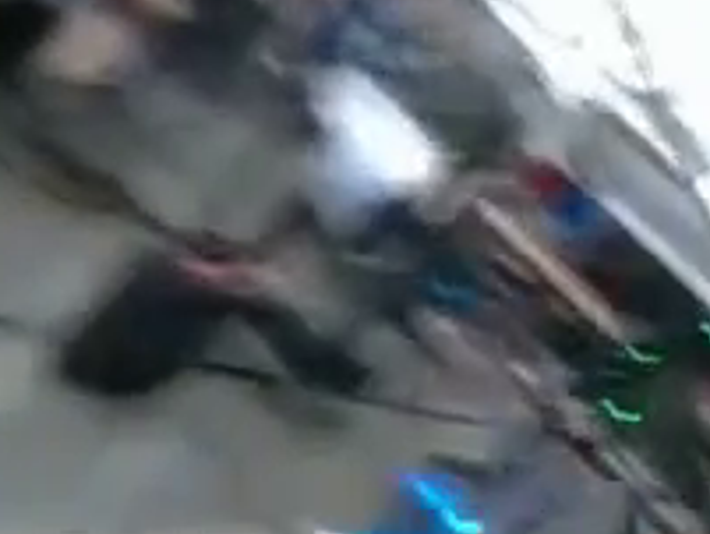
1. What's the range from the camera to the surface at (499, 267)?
3690 mm.
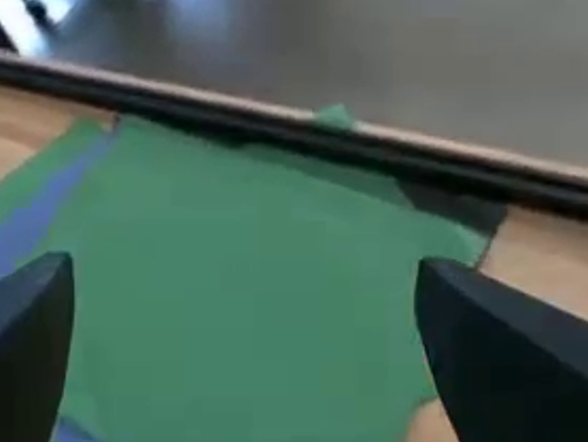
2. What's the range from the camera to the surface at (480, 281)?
100 mm.
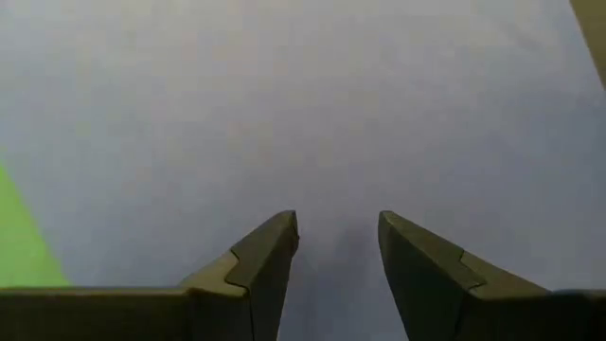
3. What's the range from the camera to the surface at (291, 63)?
138 mm.
